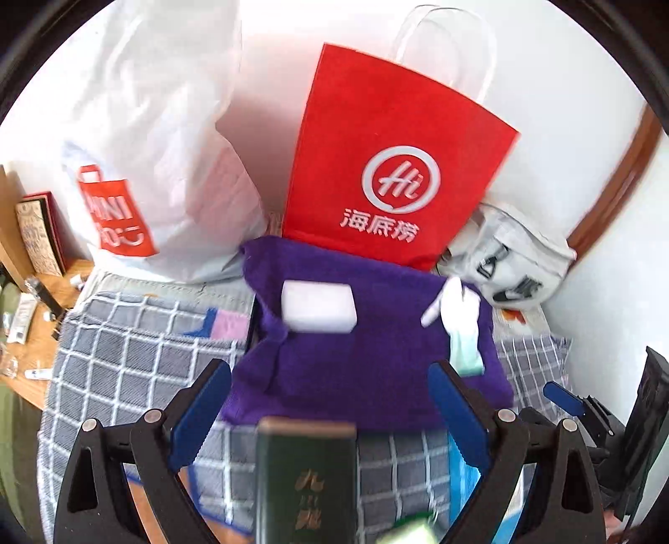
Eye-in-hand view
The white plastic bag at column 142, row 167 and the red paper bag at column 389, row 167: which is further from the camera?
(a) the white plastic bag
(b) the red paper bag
(b) the red paper bag
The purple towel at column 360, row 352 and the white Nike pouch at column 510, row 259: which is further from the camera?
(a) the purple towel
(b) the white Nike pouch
(b) the white Nike pouch
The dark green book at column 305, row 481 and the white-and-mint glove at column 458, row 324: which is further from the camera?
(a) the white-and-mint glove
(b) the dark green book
(a) the white-and-mint glove
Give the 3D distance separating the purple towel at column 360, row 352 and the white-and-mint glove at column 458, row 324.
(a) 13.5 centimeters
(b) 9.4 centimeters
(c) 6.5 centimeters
(a) 13.5 centimeters
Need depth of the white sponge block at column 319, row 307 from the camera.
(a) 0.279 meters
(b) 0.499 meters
(a) 0.279 meters
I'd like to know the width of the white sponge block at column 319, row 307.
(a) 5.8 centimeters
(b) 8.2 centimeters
(a) 5.8 centimeters
